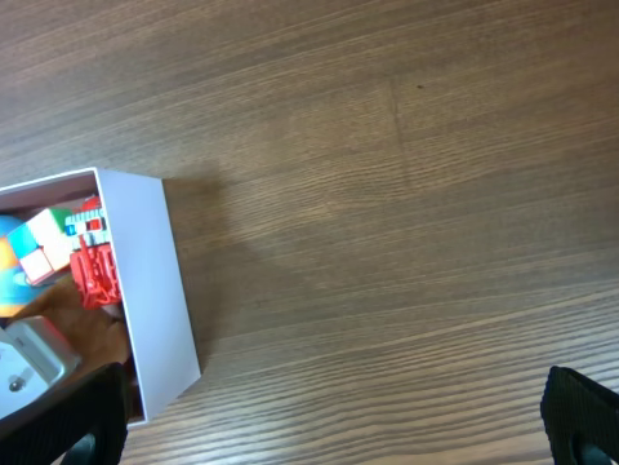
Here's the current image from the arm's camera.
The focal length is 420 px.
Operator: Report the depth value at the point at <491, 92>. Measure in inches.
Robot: ~13.6 inches.
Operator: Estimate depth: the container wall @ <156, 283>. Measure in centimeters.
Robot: ~36.3 centimeters.
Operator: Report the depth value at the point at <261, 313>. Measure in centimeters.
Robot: ~38.7 centimeters.
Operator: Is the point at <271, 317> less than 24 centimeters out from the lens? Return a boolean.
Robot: False
